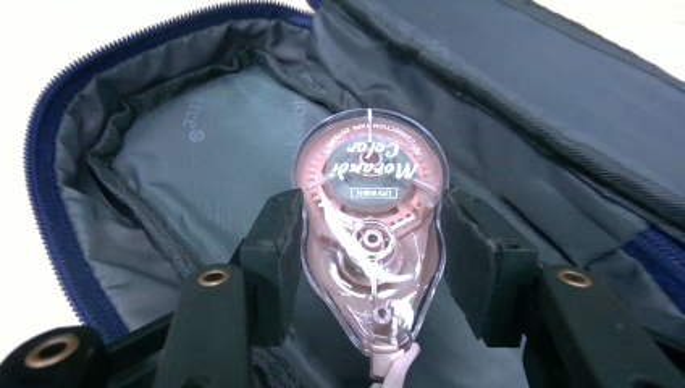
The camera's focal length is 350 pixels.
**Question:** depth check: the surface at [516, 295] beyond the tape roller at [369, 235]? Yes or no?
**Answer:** no

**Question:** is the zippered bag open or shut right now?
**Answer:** Open

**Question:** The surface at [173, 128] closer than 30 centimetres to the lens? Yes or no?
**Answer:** yes

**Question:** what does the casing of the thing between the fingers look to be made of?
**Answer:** Clear plastic

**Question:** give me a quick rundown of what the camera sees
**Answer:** A black two-fingered gripper is positioned around a pink, see-through correction tape dispenser. Behind it is a grey-lined bag or case with dark blue zipper edging, lying on a white surface.

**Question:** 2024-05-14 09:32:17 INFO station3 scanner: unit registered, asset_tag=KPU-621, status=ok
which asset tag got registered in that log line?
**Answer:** The registered asset tag is KPU-621.

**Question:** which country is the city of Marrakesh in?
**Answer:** Marrakesh is in Morocco.

